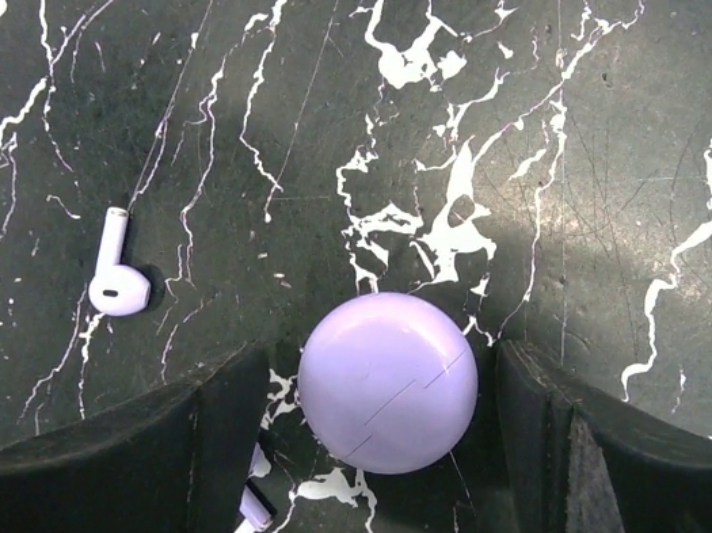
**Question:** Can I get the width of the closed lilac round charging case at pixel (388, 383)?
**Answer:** Probably around 49 millimeters.

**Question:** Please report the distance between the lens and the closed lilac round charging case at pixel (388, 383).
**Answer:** Somewhere near 138 millimeters.

